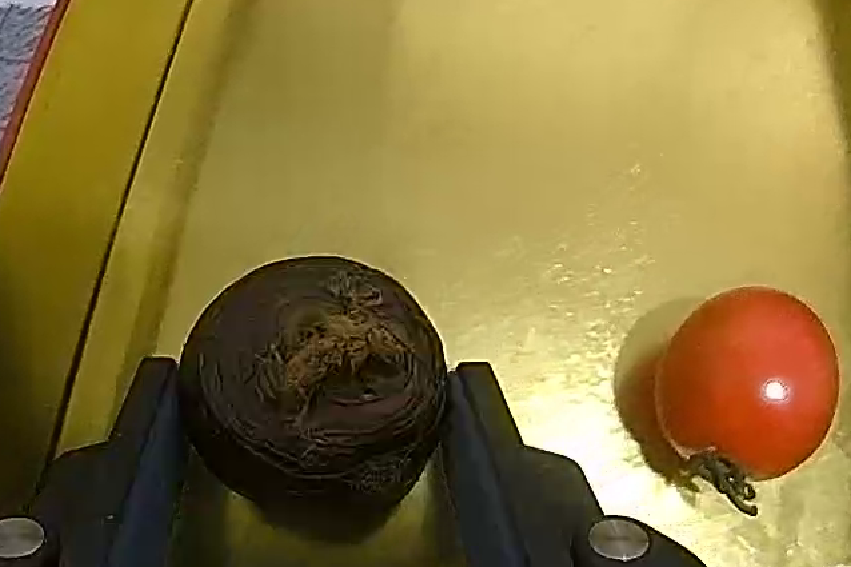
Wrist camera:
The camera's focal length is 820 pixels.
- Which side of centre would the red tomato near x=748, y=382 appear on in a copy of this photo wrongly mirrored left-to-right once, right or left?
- Left
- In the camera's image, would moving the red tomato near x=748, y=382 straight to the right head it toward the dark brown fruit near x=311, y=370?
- No
